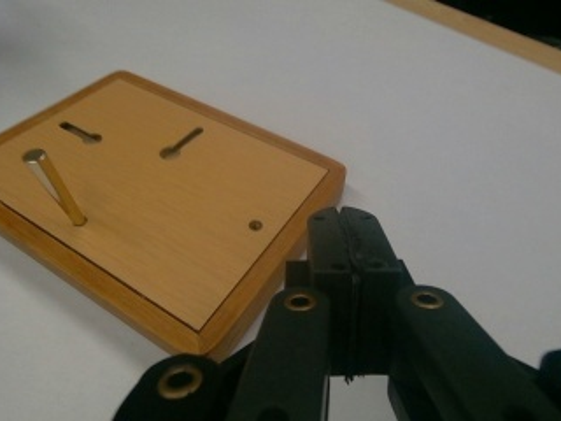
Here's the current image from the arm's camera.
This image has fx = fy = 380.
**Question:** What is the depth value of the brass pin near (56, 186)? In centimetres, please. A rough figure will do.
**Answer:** 16 cm.

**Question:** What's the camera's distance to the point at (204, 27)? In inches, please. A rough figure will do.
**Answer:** 13 in.

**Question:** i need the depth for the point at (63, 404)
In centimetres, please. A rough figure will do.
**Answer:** 15 cm.

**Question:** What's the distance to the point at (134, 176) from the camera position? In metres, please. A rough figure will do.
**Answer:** 0.20 m.

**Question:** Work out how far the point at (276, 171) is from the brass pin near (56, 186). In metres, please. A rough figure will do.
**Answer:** 0.10 m.

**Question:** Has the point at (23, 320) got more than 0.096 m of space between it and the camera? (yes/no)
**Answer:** Yes.

